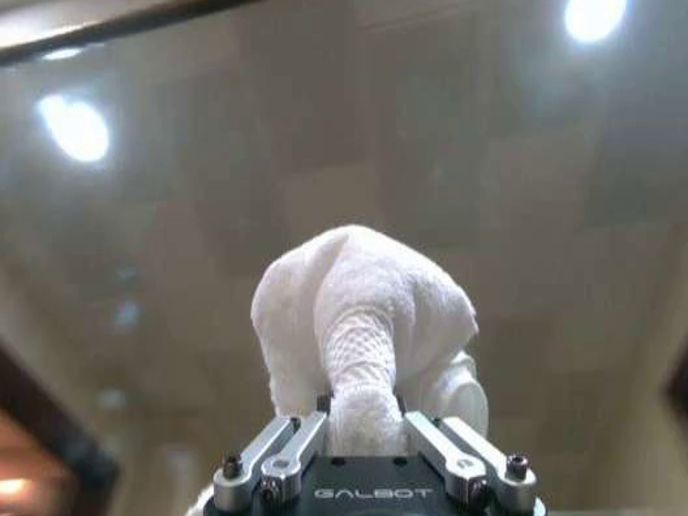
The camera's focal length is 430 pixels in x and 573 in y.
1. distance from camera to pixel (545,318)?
150.2 centimeters
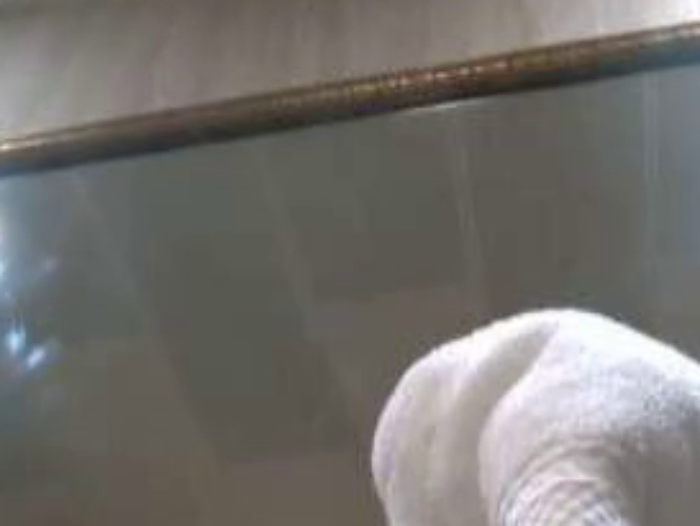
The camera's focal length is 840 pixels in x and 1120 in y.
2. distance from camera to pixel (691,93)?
115.6 centimeters
